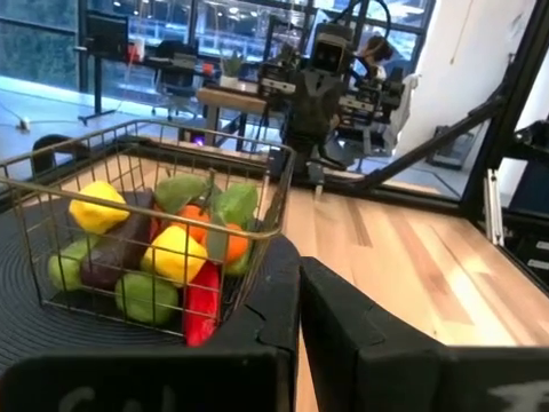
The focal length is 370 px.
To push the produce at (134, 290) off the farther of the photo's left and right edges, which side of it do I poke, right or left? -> left
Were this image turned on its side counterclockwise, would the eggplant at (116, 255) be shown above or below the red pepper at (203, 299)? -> below
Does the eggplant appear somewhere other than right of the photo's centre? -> yes
